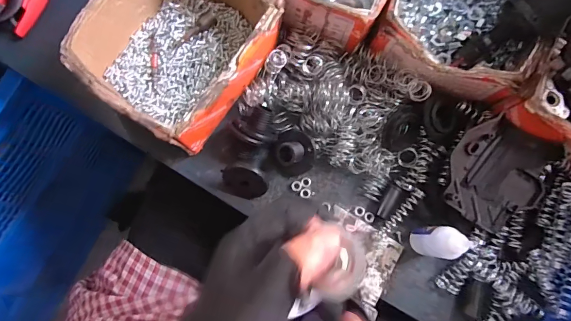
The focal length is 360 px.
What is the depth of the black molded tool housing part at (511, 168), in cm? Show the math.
Endpoints: (522, 130), (468, 221)
True span ~ 9.3 cm
Span in pixels = sqrt((522 - 468)**2 + (221 - 130)**2) = 106 px
Distance = focal length * true span / span in pixels = 360 * 9.3 / 106 = 31.6 cm
